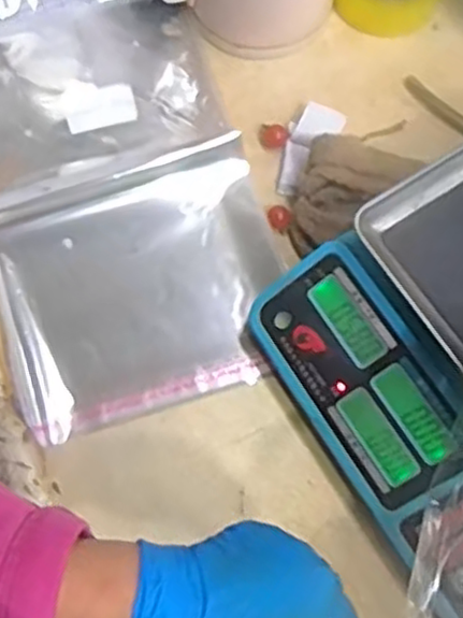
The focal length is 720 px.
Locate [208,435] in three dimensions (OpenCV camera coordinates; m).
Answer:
(-0.020, 0.105, 0.620)

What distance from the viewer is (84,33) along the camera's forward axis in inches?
29.88

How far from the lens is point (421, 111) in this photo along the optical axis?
28.38 inches

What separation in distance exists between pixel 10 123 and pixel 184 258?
0.736ft

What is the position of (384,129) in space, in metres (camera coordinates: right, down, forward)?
(0.149, -0.177, 0.711)

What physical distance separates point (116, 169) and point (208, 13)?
184mm

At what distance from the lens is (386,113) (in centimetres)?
71.7

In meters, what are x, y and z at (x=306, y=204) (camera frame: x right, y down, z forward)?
(0.067, -0.094, 0.653)

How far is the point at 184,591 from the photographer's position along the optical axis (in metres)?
0.39

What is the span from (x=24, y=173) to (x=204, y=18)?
0.784ft

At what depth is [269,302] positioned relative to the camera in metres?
0.61

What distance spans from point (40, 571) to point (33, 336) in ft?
0.93

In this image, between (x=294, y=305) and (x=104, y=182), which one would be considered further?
(x=104, y=182)

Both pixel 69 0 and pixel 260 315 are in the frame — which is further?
pixel 69 0

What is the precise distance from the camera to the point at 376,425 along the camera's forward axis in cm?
57.5

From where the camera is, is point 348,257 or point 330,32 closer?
point 348,257

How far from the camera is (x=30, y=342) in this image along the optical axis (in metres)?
0.63

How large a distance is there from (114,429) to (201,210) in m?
0.21

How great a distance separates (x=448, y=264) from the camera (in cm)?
55.6

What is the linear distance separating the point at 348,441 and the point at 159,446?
0.15 metres

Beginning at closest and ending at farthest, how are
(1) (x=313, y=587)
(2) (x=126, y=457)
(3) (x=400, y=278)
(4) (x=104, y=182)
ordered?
(1) (x=313, y=587) → (3) (x=400, y=278) → (2) (x=126, y=457) → (4) (x=104, y=182)

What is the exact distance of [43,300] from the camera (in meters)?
0.64

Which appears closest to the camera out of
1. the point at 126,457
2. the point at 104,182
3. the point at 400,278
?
the point at 400,278
